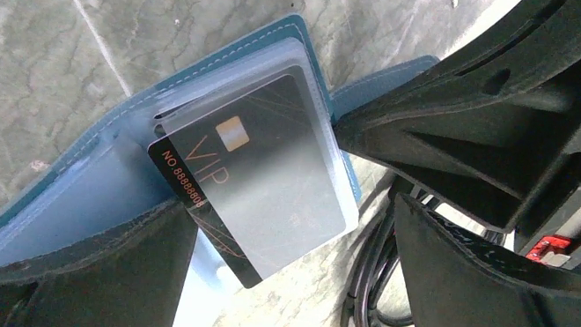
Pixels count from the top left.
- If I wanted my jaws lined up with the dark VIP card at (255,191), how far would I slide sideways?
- left: 0.6 inches
